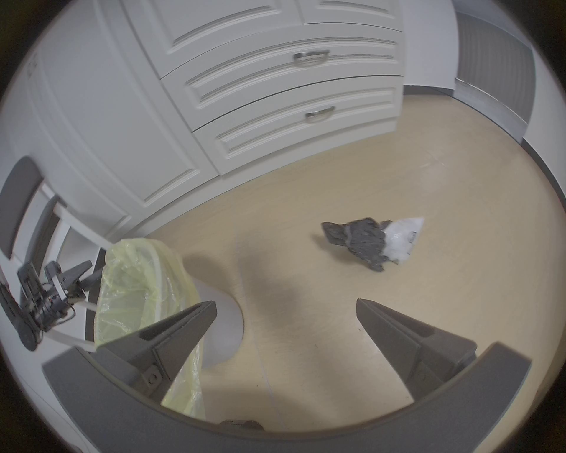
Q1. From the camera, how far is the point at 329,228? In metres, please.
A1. It's about 0.282 m away.

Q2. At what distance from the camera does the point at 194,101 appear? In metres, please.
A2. Approximately 0.302 m.

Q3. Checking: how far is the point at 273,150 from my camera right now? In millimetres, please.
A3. Maybe 501 mm.

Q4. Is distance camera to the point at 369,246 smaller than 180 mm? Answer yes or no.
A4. No

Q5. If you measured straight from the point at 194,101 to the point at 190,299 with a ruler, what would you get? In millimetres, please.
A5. Roughly 467 mm in a straight line.

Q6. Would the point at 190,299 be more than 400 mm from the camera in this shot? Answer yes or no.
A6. No

